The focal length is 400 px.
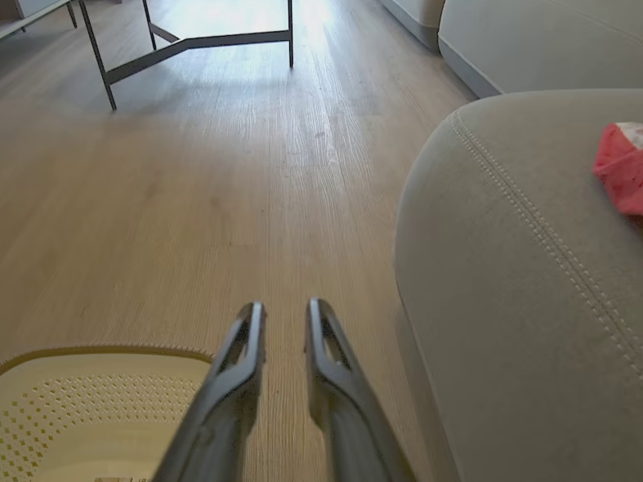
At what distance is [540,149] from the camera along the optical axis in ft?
1.187

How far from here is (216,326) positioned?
65.5 centimetres

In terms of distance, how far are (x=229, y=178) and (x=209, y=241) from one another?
9.23 inches

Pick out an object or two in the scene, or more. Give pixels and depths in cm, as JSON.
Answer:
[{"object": "seat", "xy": [537, 279], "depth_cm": 28.5}]

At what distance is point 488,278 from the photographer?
32.9 centimetres

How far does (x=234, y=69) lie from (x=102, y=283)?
3.758ft

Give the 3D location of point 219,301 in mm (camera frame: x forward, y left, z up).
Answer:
(693, 177, -106)

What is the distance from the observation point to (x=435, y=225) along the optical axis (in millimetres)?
426

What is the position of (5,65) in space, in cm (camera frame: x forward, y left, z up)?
(168.5, 143.0, 79.9)

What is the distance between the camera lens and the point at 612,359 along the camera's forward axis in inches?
9.01

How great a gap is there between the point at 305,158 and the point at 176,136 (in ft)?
1.338

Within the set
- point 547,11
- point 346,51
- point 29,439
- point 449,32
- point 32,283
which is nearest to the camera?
point 29,439

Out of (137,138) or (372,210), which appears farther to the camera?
(137,138)

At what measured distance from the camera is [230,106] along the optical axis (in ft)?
4.301

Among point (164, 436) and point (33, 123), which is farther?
point (33, 123)

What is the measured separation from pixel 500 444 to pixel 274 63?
5.252 feet

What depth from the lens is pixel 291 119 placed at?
122.9 centimetres

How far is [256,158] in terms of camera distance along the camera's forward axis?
1063 mm
